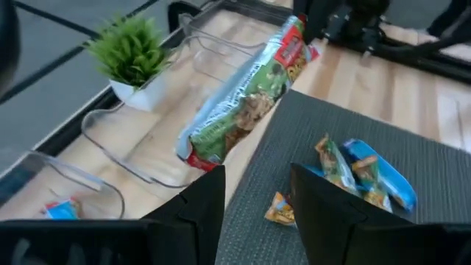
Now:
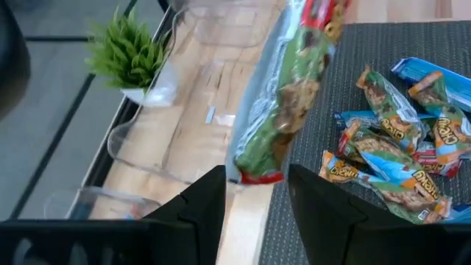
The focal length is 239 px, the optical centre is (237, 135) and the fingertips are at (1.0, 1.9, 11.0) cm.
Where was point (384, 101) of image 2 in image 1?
[333, 166]
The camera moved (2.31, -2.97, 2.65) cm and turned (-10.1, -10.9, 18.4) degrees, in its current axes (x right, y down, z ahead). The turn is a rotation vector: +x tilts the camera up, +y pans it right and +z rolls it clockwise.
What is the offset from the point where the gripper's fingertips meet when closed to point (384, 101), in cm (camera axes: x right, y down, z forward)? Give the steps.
Match in image 1: (333, 166)
Lens distortion: small
Corrected for the turn = (333, 166) rotated by (10.1, 10.9, -18.4) degrees = (389, 82)
Parallax in y = 82 - 101 = -19 px
Pixels from centre = 82 - 135 = -53 px
Depth = (focal length * move down - pixels from centre * move ahead) / parallax = (239 * (-2.97) - (-53) * 2.65) / (-19) = (-709.83 - (-140.45)) / (-19) = -569.38 / (-19) = 30.0 cm
Right of the camera ≈ 18.7 cm
Down from the camera ≈ -4.2 cm
From the fingertips = (right, down, depth) - fingertips = (18.7, -4.2, 30.0) - (1.0, 1.9, 11.0) = (17.7, -6.1, 19.0) cm
Between the fingers? no
